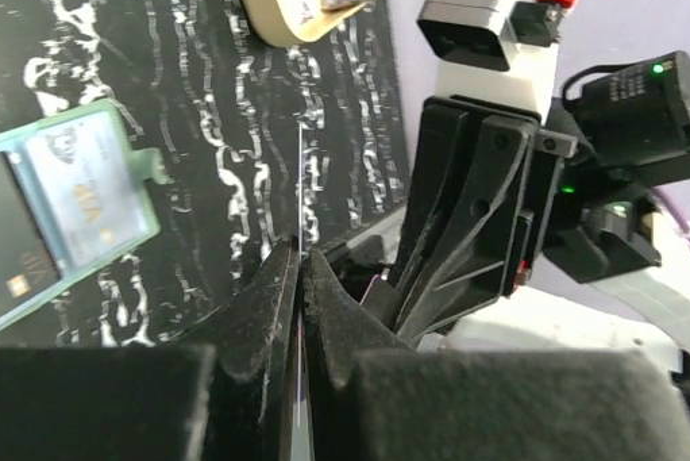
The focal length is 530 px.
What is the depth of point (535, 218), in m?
0.273
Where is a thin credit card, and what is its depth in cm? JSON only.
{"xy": [77, 158], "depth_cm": 34.0}
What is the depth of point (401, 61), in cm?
76.6
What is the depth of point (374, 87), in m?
0.696
